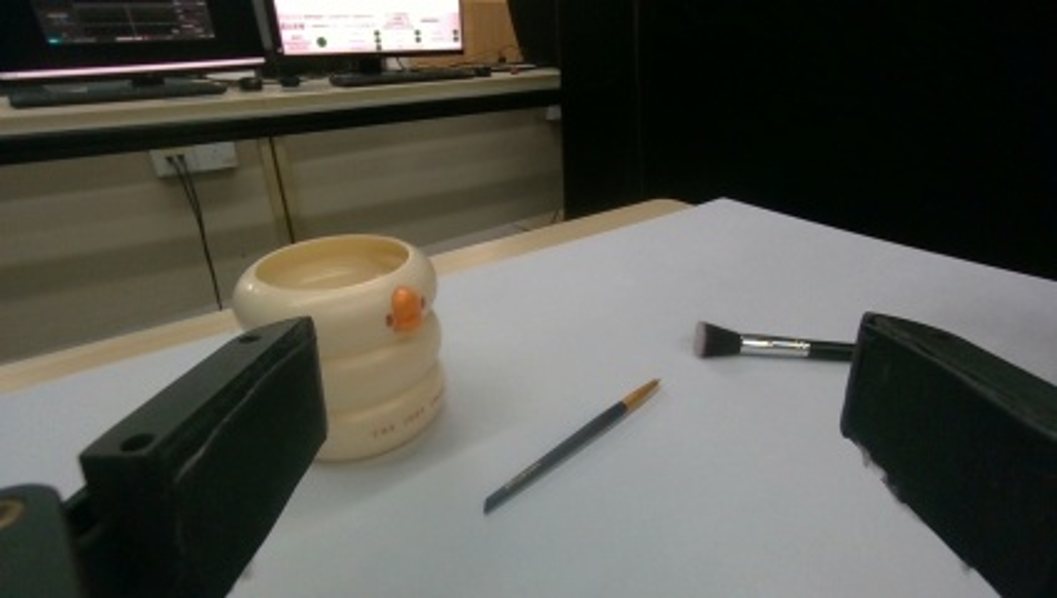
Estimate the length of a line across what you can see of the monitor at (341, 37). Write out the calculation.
Actual size ≈ 60.5 cm
Edges: (267, 37), (462, 37)
Apparent size = 462 - 267 = 195 px
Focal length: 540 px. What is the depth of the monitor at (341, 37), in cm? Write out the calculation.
Depth = focal length × actual size / apparent size = 540 × 60.5 / 195 = 167.5 cm
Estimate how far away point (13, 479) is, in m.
0.284
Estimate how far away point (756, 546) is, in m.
0.241
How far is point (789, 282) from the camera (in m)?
0.485
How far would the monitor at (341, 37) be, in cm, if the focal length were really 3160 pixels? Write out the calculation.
Depth = focal length × actual size / apparent size = 3160 × 60.5 / 195 = 980.4 cm
